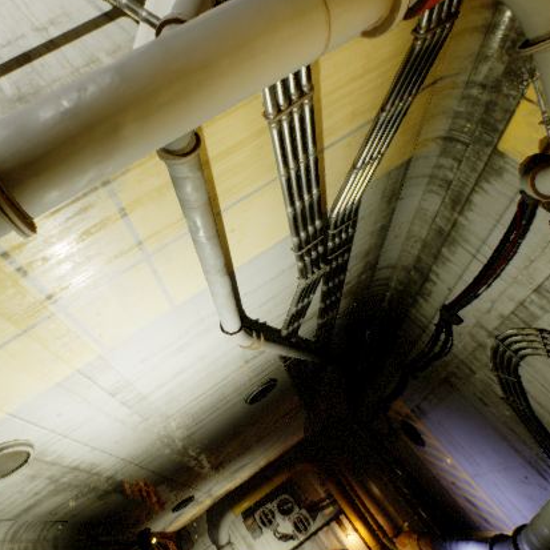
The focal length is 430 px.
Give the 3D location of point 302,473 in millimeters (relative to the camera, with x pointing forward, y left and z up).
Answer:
(18145, -1088, -8419)

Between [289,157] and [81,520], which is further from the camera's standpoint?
[81,520]

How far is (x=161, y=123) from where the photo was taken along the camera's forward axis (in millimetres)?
2218

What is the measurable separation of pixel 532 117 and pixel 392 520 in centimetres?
1606

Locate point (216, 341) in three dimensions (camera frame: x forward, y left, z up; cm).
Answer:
(602, 86, -96)

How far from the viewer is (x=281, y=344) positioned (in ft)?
23.4

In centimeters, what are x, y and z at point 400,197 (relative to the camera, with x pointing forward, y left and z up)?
(635, -172, 108)

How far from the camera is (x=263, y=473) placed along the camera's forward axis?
59.5 ft

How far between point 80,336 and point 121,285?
71cm

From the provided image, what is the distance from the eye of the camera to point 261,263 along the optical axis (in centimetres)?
521

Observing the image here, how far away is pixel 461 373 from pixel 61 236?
7684 mm

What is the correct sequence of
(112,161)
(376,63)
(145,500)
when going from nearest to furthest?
1. (112,161)
2. (376,63)
3. (145,500)

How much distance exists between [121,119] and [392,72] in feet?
9.78

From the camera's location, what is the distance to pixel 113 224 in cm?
325

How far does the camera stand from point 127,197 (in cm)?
315

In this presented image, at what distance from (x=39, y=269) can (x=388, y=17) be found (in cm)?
295

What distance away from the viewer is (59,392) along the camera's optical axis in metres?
4.42

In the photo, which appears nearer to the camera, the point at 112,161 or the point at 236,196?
the point at 112,161

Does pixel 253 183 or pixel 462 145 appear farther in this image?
pixel 462 145

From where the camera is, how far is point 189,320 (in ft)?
16.7

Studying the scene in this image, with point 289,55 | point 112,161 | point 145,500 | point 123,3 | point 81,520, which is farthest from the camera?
point 145,500

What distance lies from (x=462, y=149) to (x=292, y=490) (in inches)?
624

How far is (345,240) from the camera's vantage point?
5.96 m
